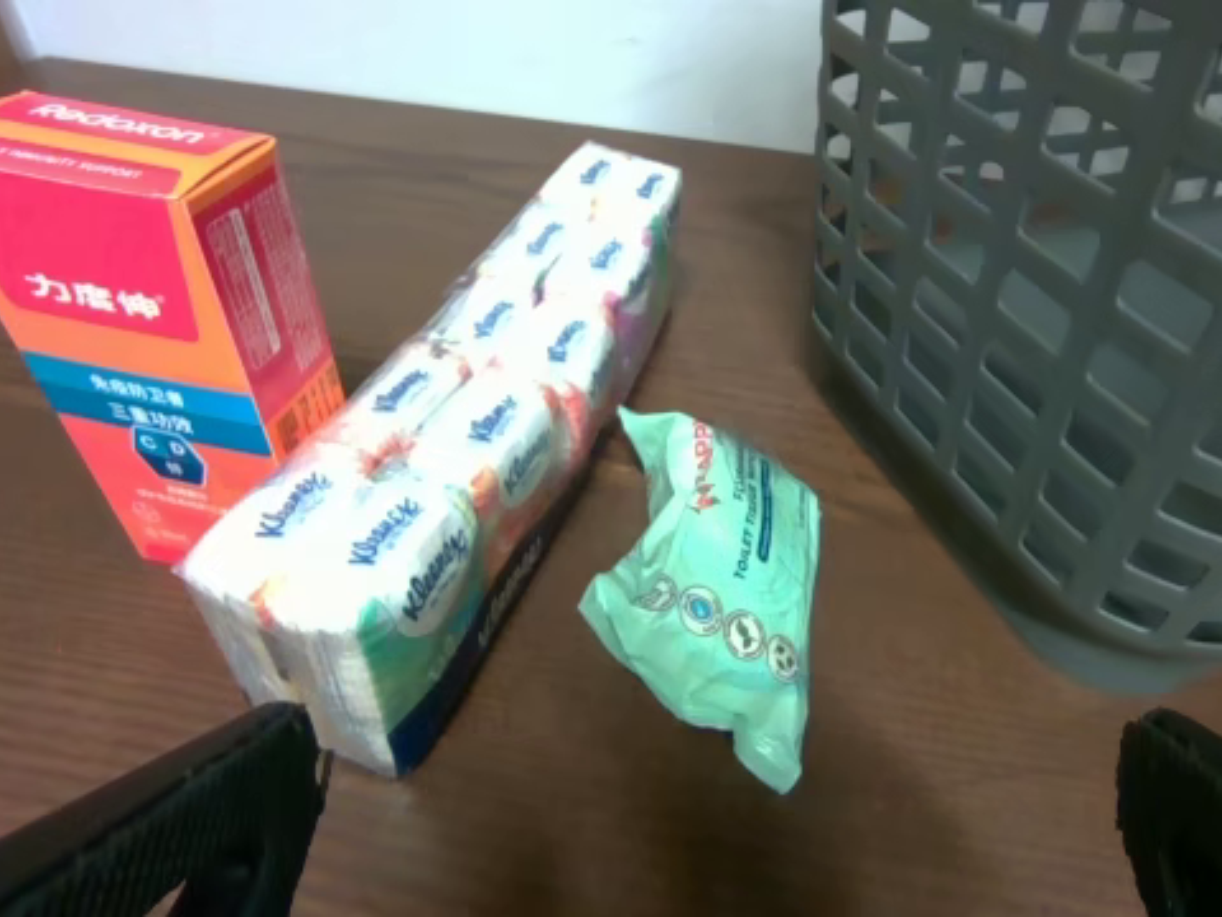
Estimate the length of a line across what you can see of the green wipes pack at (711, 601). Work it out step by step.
Real span ≈ 6.5 cm
Endpoints: (588, 591), (811, 610)
Span in pixels = √((811 − 588)² + (610 − 591)²) = 224 px
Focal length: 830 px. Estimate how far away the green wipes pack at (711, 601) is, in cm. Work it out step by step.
Distance from the camera = focal length × real span ÷ span in pixels = 830 × 6.5 ÷ 224 = 24.1 cm
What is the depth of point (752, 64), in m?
0.552
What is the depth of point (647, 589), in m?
0.232
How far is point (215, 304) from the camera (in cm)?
20.1
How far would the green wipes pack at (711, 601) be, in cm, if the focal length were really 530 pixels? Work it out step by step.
Distance from the camera = focal length × real span ÷ span in pixels = 530 × 6.5 ÷ 224 = 15.4 cm
